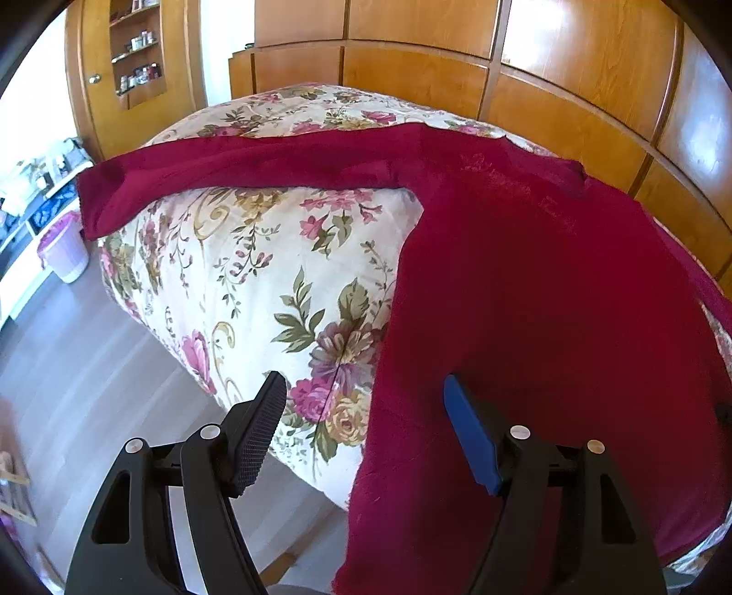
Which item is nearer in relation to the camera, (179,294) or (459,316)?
(459,316)

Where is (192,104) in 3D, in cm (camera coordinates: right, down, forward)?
(-127.8, -148.8, 137.6)

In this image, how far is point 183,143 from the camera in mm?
230

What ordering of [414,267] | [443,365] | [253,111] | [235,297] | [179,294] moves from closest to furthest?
[443,365]
[414,267]
[235,297]
[179,294]
[253,111]

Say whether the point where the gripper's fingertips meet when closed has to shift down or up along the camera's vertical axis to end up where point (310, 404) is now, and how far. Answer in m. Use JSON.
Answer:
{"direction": "down", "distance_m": 0.021}

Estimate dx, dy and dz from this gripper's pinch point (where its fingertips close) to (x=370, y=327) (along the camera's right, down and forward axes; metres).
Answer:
(0.002, -0.024, 0.013)

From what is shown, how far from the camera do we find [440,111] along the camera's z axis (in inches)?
17.89

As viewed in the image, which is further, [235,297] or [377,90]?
[377,90]

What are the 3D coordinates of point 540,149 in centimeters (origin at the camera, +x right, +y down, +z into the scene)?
(29.6, -26.8, 36.1)

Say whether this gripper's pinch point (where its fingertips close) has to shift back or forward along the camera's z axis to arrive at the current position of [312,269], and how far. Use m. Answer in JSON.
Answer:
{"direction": "forward", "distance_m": 0.030}

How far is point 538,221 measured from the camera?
0.187 m

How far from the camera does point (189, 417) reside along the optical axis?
581 millimetres

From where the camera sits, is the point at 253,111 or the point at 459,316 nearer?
the point at 459,316

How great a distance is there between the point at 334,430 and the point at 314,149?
221 millimetres

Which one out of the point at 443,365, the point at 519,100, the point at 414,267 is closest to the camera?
the point at 443,365

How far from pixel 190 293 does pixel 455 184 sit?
218 mm

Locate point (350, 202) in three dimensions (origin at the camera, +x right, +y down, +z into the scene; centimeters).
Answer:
(-1.1, -7.4, 19.2)

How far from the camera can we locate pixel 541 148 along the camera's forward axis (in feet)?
1.221

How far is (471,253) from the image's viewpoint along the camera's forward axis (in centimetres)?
14.8

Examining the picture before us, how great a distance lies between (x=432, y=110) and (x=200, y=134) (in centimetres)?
42.2

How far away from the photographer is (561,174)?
0.938 ft

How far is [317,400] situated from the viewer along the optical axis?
0.151 metres

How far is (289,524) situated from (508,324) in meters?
0.627

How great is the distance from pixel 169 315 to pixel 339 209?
0.198 m

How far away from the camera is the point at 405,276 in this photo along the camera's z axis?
0.463ft

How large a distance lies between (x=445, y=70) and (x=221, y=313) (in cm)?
65.2

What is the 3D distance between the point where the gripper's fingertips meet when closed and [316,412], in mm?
44
